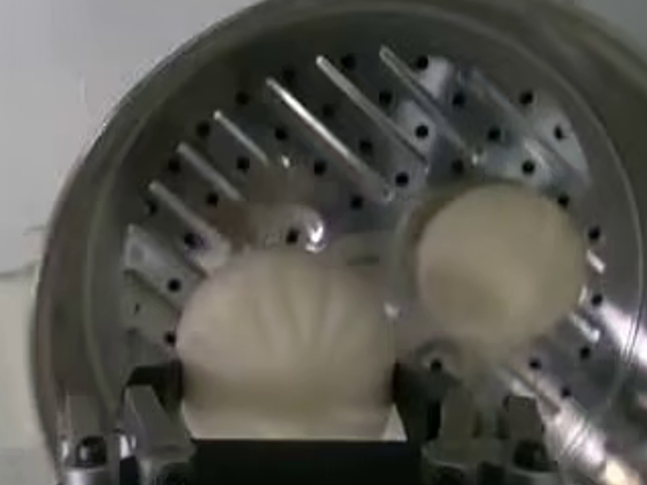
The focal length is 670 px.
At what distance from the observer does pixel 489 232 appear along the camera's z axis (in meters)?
0.312

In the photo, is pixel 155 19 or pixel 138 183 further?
pixel 155 19

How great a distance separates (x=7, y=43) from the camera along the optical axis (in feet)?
1.401

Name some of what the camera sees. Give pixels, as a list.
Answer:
- baozi (280, 345)

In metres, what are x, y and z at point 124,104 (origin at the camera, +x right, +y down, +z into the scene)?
(-0.075, -0.052, 0.241)

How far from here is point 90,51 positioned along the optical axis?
1.430 feet

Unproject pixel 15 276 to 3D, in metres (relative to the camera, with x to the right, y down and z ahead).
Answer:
(-0.227, 0.025, 0.468)

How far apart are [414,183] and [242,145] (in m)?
0.088

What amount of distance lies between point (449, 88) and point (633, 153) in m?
0.091

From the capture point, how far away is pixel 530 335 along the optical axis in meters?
0.323

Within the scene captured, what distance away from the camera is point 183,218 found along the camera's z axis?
1.077ft

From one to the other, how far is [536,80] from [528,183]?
51 millimetres

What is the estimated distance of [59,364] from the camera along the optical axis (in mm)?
280

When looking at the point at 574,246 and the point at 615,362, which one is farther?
the point at 615,362

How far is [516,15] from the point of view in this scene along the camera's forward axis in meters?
0.289

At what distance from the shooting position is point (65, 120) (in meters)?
0.444

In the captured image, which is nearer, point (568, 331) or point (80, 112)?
point (568, 331)

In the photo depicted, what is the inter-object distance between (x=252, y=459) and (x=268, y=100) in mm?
198
